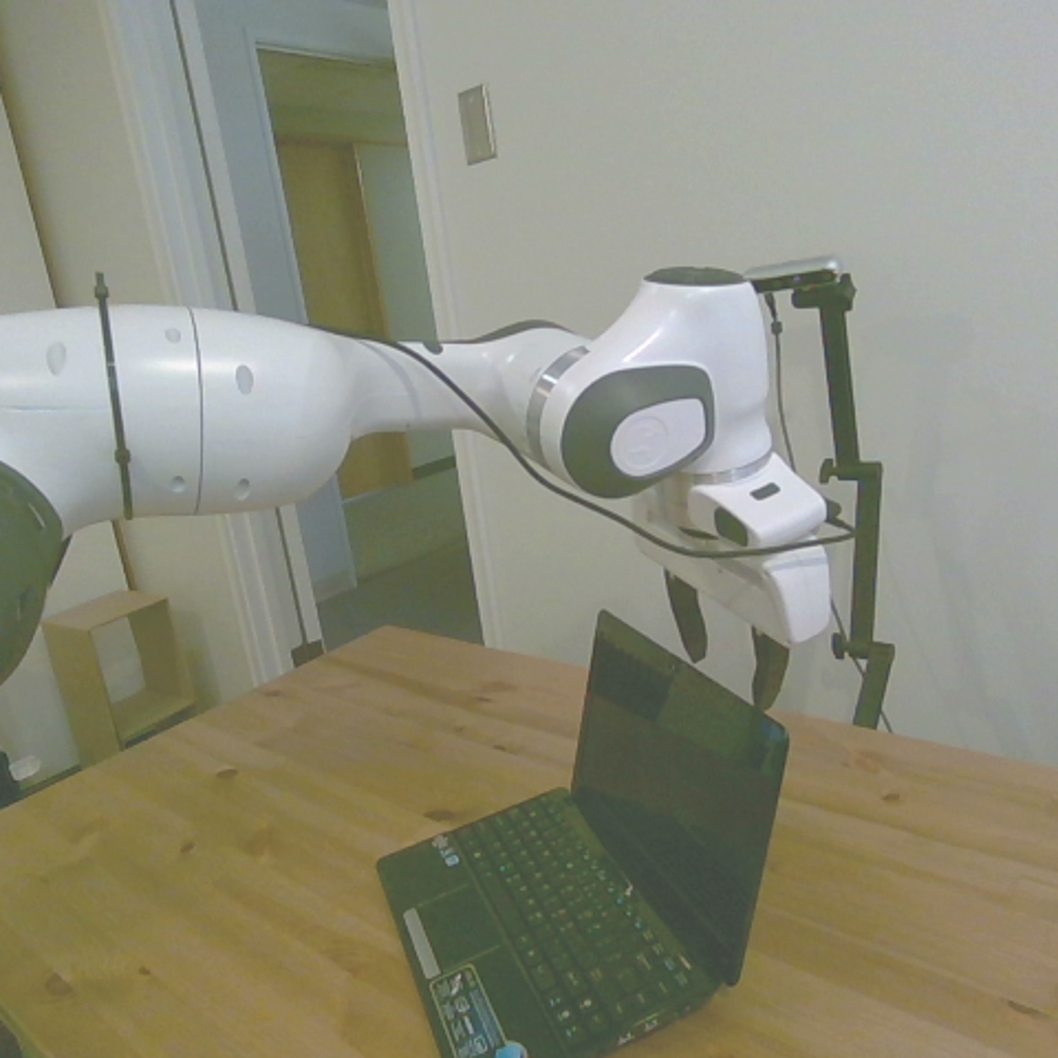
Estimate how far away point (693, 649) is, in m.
0.771
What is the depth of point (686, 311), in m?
0.554
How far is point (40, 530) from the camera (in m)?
0.371
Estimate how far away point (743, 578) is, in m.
0.639
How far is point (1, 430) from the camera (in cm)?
38.1
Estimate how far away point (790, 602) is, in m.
0.596
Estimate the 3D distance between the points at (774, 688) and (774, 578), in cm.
14.5
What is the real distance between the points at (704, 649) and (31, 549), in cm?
56.3
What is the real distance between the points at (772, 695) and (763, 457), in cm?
20.7
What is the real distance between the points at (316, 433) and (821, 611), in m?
0.372
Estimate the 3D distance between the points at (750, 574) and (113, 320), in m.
0.442
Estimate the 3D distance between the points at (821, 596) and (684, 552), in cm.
12.5
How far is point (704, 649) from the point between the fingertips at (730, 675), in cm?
4.0
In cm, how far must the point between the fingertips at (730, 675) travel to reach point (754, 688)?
4.9
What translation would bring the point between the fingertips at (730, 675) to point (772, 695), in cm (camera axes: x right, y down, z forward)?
2.3, 0.9, -4.3
